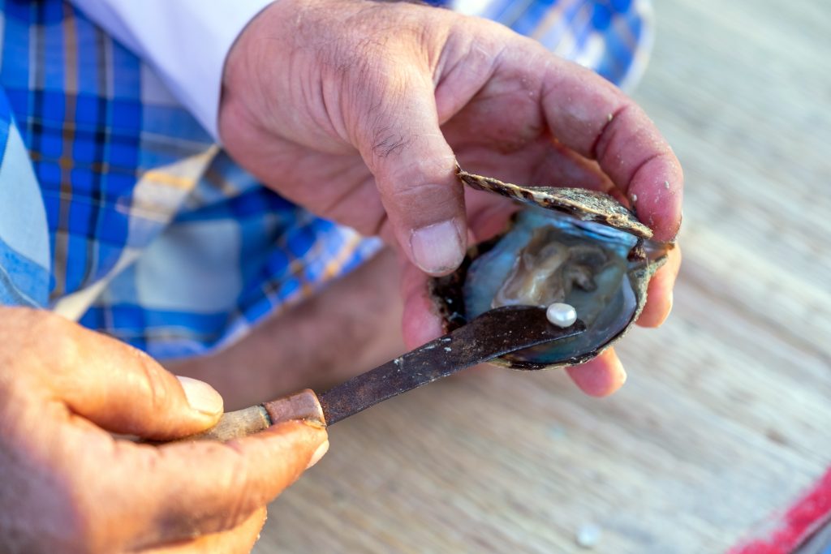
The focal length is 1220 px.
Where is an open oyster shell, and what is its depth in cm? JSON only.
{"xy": [557, 269], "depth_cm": 42.8}
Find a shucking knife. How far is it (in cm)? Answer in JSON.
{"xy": [401, 372], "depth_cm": 35.3}
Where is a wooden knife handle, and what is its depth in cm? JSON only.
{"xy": [266, 417], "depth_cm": 33.6}
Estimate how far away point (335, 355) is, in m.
0.511
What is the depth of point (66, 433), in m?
0.301
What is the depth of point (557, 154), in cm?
45.7
